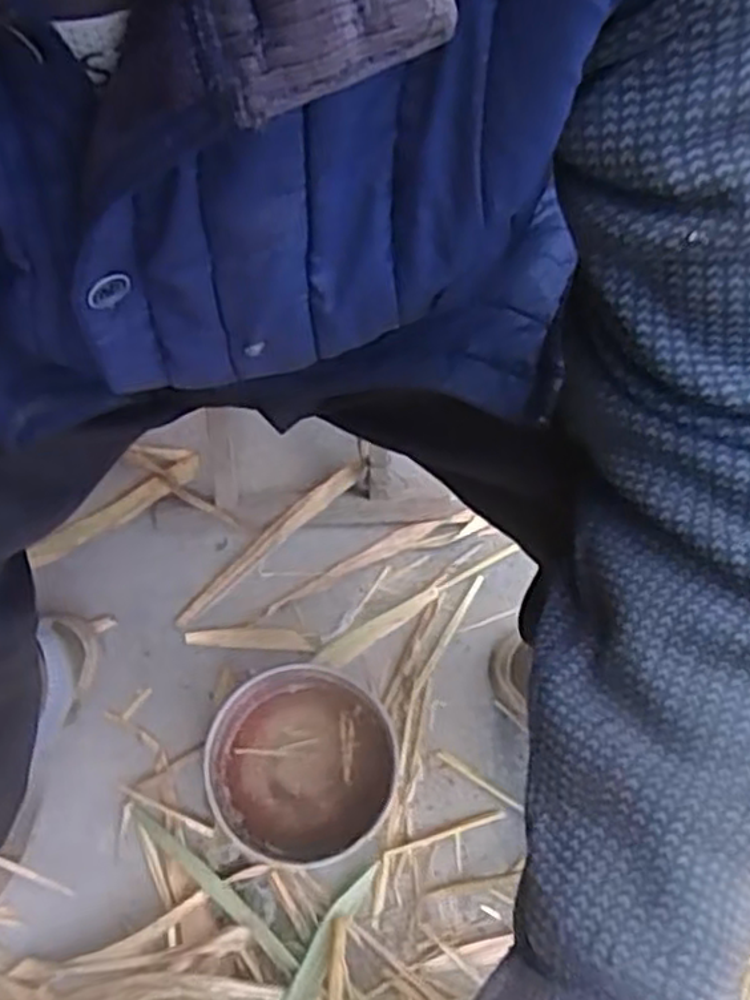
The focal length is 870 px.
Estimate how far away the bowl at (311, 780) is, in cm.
76.7
